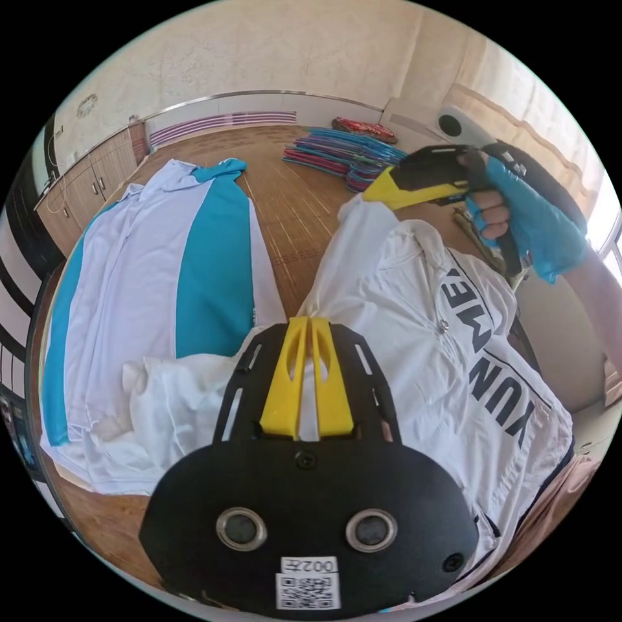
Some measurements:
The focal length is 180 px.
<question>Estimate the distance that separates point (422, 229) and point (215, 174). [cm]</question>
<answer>49.8 centimetres</answer>
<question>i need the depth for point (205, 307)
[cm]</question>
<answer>19.3 centimetres</answer>
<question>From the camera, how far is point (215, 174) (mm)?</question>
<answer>338 millimetres</answer>
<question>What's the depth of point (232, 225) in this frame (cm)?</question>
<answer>26.7 centimetres</answer>
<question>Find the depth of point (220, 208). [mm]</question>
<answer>290 millimetres</answer>
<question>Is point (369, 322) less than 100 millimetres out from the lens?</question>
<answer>no</answer>
